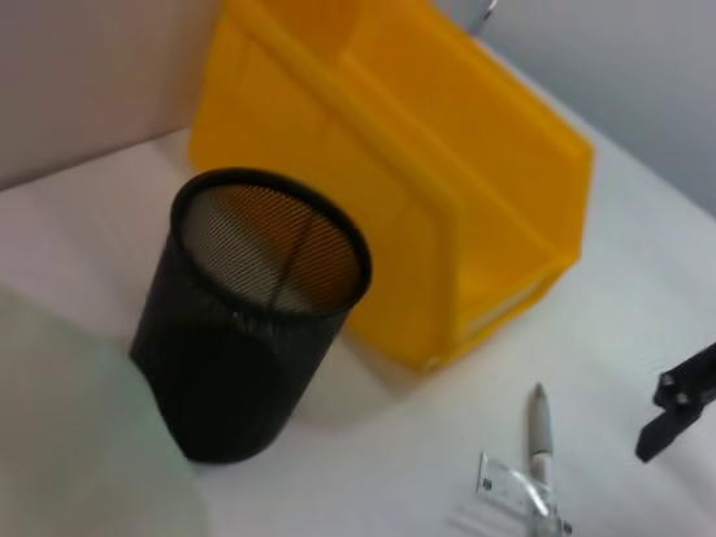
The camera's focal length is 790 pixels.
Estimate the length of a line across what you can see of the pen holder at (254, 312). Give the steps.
Physical span ~ 7.7 cm
Edges: (157, 268), (318, 366)
Apparent span = sqrt((318 - 157)**2 + (366 - 268)**2) = 188 px
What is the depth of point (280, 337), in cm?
30.4
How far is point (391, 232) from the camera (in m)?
0.395
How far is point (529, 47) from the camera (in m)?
0.814
